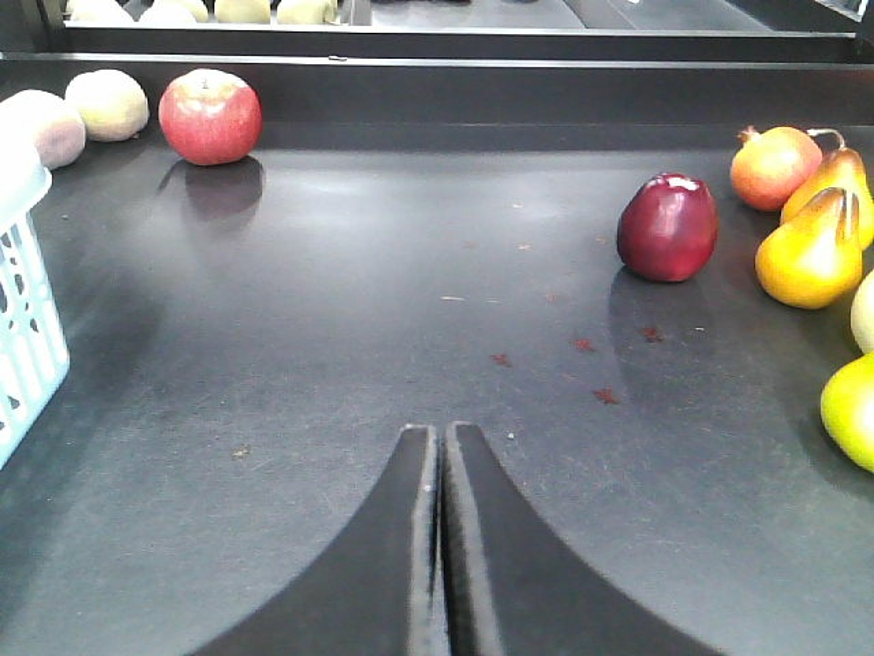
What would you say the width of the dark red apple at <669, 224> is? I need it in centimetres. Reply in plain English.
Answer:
Close to 7.4 cm.
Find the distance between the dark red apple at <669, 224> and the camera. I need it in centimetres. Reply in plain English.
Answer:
Roughly 52.5 cm.
